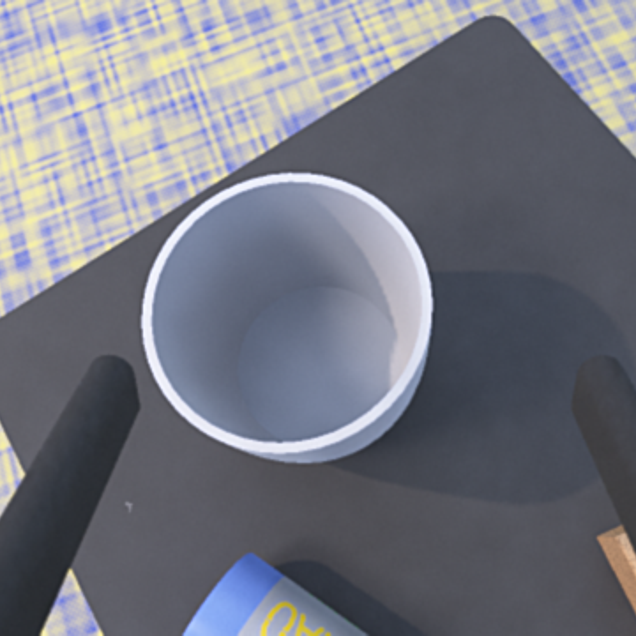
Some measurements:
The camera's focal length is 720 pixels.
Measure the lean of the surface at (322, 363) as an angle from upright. 90 deg
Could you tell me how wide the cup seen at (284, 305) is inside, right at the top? 8.3 cm
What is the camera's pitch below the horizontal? 72 deg
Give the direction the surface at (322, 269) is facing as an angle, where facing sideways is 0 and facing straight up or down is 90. 11 deg
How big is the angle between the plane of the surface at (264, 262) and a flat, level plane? 83 deg
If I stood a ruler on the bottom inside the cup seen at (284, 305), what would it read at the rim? 8.0 cm
